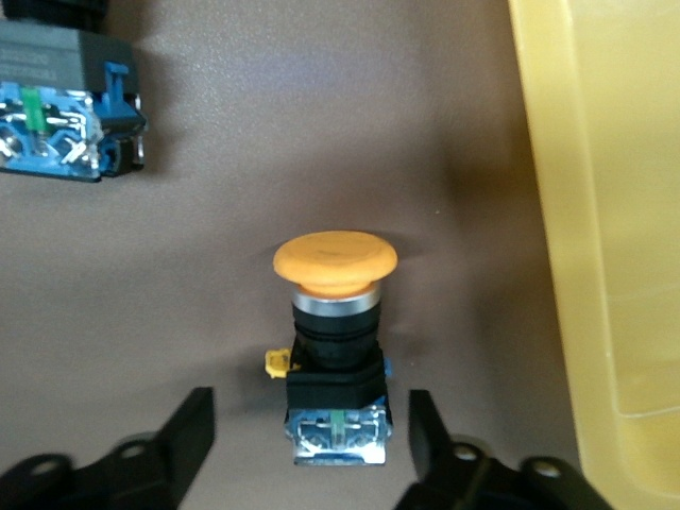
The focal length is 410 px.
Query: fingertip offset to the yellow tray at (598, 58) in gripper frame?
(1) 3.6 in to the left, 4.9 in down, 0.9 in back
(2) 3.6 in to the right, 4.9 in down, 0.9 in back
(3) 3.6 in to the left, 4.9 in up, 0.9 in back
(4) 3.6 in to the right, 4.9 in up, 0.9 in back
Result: (4) 3.6 in to the right, 4.9 in up, 0.9 in back
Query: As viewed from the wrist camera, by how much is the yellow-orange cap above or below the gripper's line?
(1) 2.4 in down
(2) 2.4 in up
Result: (2) 2.4 in up
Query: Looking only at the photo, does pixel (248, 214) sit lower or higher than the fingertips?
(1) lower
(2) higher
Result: (2) higher
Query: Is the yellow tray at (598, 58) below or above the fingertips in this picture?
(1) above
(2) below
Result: (1) above
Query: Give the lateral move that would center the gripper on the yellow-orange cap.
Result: 0.3 in to the right.
